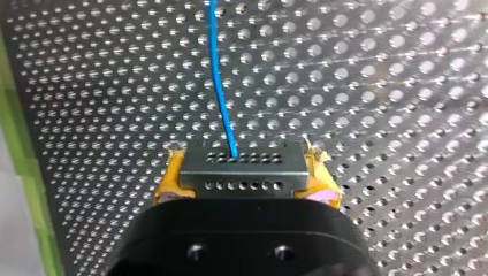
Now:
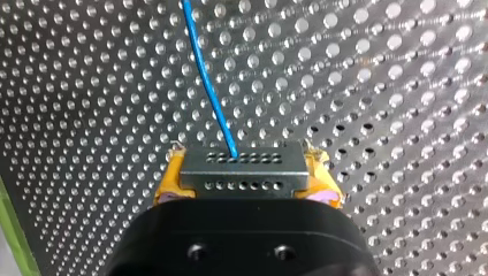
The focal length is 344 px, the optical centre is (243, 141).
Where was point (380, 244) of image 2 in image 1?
out of view
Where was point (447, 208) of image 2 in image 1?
out of view
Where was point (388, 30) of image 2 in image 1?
[417, 136]
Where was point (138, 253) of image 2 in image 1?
on the gripper
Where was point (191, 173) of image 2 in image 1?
on the gripper
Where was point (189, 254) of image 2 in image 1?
on the gripper
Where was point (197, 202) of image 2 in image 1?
on the gripper
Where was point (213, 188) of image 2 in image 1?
on the gripper
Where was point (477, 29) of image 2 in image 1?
out of view
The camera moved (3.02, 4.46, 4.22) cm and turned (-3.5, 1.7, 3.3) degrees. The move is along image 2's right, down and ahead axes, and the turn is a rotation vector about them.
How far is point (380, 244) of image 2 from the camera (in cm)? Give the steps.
Same point in image 1: out of view, so can't triangulate
Depth by eye ~ 29.0 cm
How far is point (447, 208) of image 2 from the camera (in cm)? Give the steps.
Same point in image 1: out of view, so can't triangulate
Depth by eye ~ 25.9 cm
